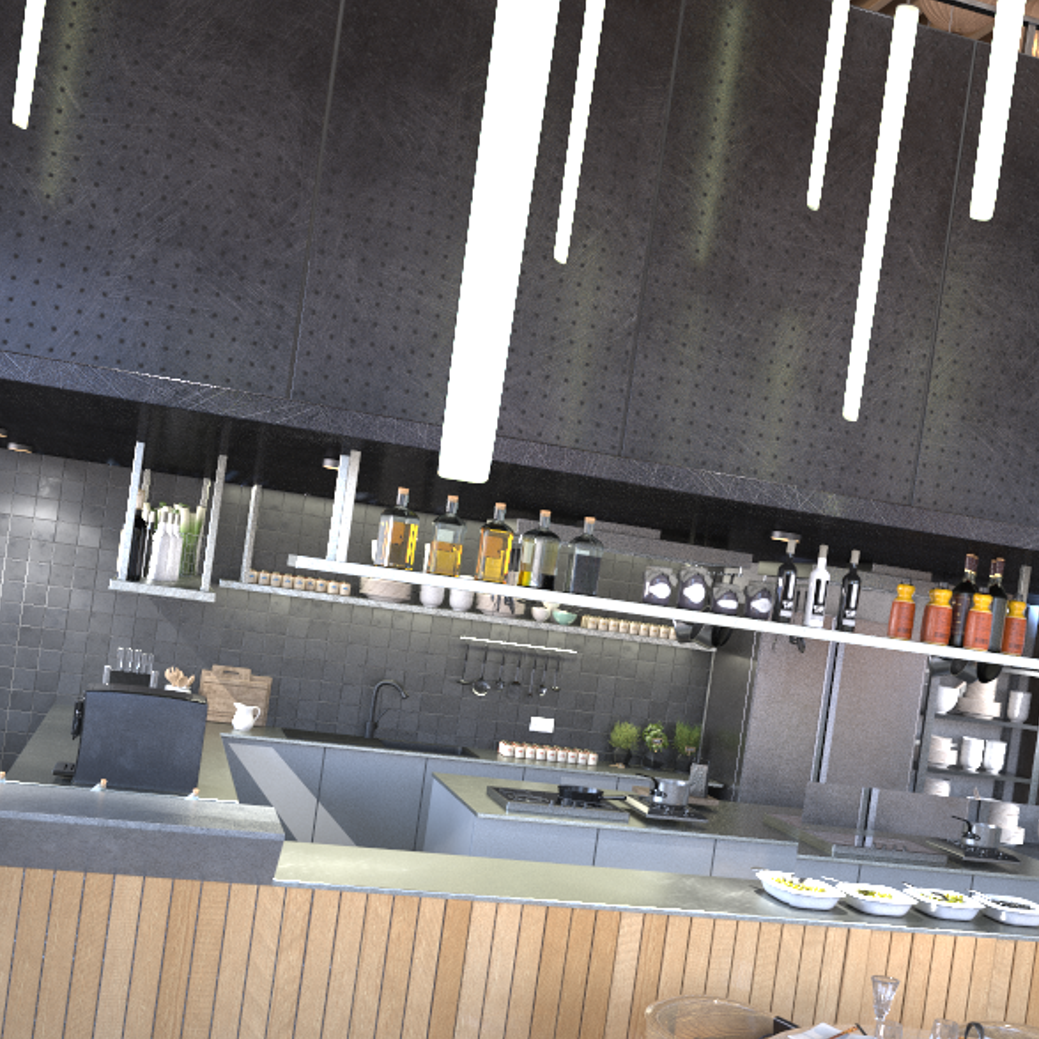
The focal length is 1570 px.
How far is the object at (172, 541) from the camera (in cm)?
704.5
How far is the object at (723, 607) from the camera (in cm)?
764.8
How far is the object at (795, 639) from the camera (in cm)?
798.1
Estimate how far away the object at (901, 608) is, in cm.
609.6
